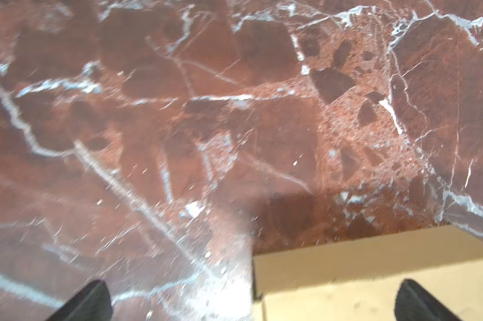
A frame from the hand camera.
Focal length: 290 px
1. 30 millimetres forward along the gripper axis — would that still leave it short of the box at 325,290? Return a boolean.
true
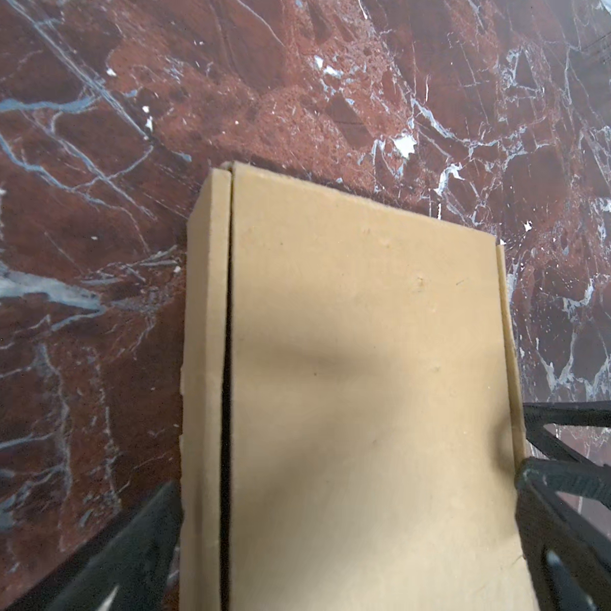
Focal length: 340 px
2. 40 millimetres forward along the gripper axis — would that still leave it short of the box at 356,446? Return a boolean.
false
